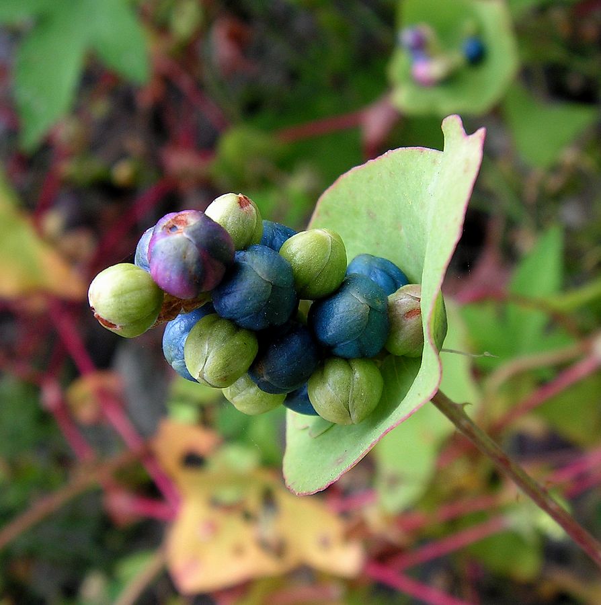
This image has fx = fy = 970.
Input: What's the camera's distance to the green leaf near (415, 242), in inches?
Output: I'd estimate 2.4 in.
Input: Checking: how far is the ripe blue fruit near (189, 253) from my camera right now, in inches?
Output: It's 2.0 in away.
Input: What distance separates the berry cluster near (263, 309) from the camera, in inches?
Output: It's about 2.1 in away.
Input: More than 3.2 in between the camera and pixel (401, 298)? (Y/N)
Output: N
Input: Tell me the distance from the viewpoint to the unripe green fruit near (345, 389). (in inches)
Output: About 2.3 in from the camera.
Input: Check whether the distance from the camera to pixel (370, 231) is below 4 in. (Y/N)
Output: Y
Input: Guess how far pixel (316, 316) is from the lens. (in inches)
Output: 2.3 in from the camera.
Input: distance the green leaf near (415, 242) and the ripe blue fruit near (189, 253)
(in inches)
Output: I get 0.7 in.
